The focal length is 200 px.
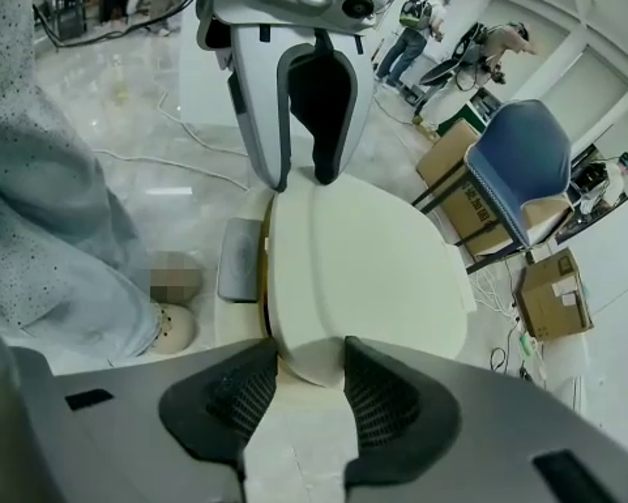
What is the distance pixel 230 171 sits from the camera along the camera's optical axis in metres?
0.675

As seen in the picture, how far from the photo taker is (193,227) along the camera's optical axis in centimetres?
55.5

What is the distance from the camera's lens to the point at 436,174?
1.144 metres

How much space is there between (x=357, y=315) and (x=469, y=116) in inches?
112.68

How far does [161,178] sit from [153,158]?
0.115 m

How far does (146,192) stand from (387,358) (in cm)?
78.3

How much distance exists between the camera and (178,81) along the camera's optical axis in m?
0.804

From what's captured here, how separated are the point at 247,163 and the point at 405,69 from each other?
11.879 feet

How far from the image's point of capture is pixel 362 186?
0.197 meters

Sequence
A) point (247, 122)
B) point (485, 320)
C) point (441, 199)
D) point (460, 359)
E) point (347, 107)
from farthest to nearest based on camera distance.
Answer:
point (485, 320) → point (460, 359) → point (441, 199) → point (347, 107) → point (247, 122)

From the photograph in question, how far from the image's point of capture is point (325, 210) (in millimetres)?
156

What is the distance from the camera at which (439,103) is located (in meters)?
1.572

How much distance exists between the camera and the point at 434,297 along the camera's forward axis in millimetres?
160

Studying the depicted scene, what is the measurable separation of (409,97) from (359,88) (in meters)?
3.523

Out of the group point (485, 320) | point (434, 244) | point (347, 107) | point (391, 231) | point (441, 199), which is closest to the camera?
point (347, 107)

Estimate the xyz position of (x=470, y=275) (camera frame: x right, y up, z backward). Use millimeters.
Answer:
(913, -144, -988)

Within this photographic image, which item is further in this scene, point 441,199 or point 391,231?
point 441,199

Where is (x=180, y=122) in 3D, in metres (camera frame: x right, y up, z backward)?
(-0.595, 0.573, -0.684)

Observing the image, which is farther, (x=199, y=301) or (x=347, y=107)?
(x=199, y=301)

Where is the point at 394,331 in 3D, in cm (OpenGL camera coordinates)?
(5.7, -5.7, -13.1)

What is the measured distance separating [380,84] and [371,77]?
127.12 inches

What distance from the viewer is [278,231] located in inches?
4.96

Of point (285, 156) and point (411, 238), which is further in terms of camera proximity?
point (411, 238)
